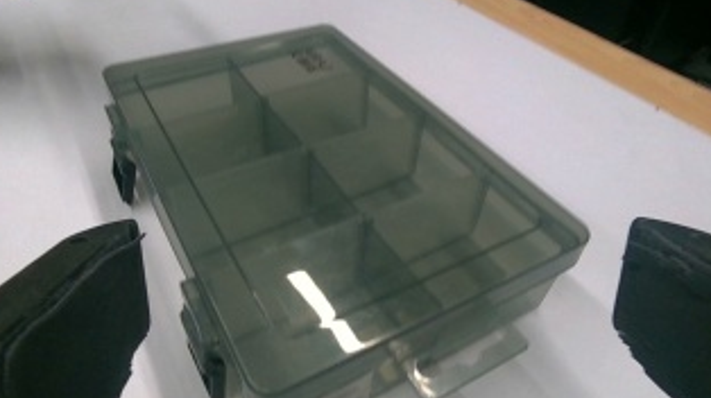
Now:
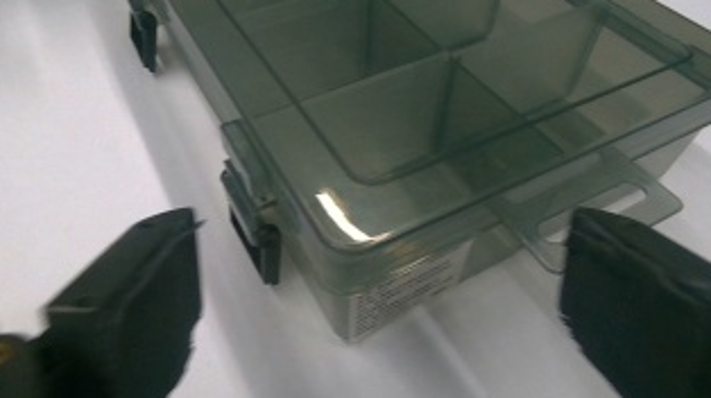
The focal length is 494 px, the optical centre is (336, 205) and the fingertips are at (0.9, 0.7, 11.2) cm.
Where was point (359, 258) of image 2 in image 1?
[277, 397]
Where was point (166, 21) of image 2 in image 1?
[142, 174]
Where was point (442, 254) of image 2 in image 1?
[348, 384]
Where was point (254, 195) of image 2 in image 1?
[203, 337]
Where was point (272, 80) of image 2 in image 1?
[220, 242]
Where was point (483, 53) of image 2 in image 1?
[390, 216]
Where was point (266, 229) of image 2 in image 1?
[213, 362]
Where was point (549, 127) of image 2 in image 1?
[434, 283]
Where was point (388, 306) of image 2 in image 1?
out of view
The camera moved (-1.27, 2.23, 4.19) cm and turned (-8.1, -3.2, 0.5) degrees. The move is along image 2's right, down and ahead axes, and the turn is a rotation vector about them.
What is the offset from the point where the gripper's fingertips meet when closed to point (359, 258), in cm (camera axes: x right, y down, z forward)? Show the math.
In image 1: (277, 397)
Lens distortion: small
Without the rotation = (277, 397) rotated by (8.1, 3.2, -0.5) degrees = (308, 320)
Shift in y = 320 - 258 = 62 px
Pixels from centre = 320 - 205 = 115 px
Depth = (focal length * move down - pixels from centre * move ahead) / shift = (494 * 2.23 - 115 * 4.19) / 62 = (1101.62 - 481.85) / 62 = 619.77 / 62 = 10.0 cm
Right of the camera = (x - centre x) * depth / focal length = (359 - 336) * 10.0 / 494 = 0.5 cm
Down from the camera = (y - centre y) * depth / focal length = (258 - 205) * 10.0 / 494 = 1.1 cm
Offset = (right, down, depth) - fingertips = (0.5, 1.1, 10.0) - (0.9, 0.7, 11.2) = (-0.4, 0.4, -1.2) cm
Between the fingers? yes
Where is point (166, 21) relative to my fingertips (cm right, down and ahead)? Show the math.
In image 1: (142, 174)
Lens distortion: small
Without the rotation = (142, 174) rotated by (8.1, 3.2, -0.5) degrees = (169, 106)
Shift in y = 106 - 21 = 85 px
Pixels from centre = 106 - 205 = -99 px
Depth = (focal length * move down - pixels from centre * move ahead) / shift = (494 * 2.23 - (-99) * 4.19) / 85 = (1101.62 - (-414.81)) / 85 = 1516.43 / 85 = 17.8 cm
Right of the camera = (x - centre x) * depth / focal length = (166 - 336) * 17.8 / 494 = -6.1 cm
Down from the camera = (y - centre y) * depth / focal length = (21 - 205) * 17.8 / 494 = -6.6 cm
Offset = (right, down, depth) - fingertips = (-6.1, -6.6, 17.8) - (0.9, 0.7, 11.2) = (-7.0, -7.3, 6.6) cm
Between the fingers? no
